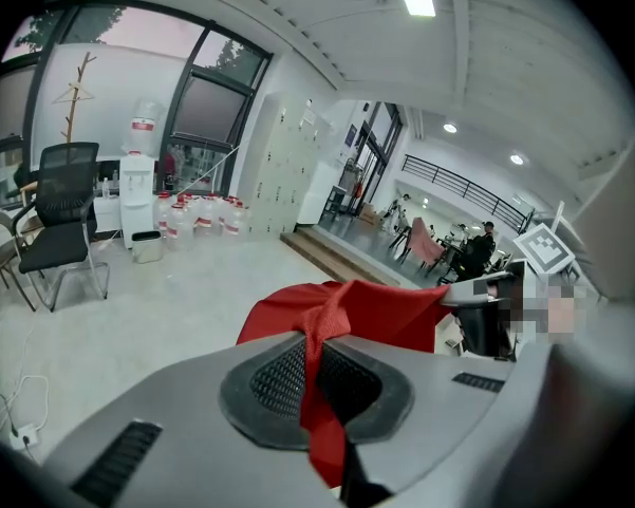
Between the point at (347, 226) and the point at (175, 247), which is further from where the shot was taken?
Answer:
From the camera's viewpoint, the farther of the point at (175, 247) and the point at (347, 226) is the point at (347, 226).
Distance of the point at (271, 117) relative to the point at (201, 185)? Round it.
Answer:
Measured in 3D, the distance from the point at (201, 185) to the point at (271, 117) is 1.3 m.
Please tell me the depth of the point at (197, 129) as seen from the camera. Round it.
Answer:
The photo places the point at (197, 129) at a depth of 1.3 m.
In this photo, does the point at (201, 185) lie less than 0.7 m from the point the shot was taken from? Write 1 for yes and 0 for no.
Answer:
0
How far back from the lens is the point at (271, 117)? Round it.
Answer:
Relative to the camera, the point at (271, 117) sits at a depth of 1.4 m.
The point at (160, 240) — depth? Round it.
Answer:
The point at (160, 240) has a depth from the camera of 1.0 m.
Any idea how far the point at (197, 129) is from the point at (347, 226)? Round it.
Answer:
The Euclidean distance from the point at (197, 129) to the point at (347, 226) measures 3.2 m.
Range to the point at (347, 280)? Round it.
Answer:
The photo places the point at (347, 280) at a depth of 1.8 m.
